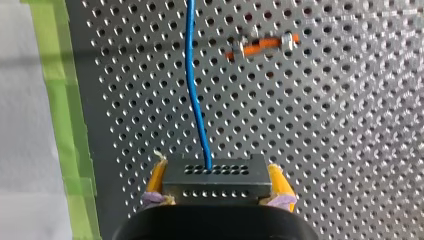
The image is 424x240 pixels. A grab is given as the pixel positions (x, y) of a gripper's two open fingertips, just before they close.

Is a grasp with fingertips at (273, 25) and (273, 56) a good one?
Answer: Yes

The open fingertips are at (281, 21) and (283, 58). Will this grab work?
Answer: Yes

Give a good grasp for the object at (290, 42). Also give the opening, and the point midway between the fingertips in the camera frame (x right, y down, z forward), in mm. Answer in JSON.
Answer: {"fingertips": [[262, 20], [266, 64]], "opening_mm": 31, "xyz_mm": [37, -62, 219]}

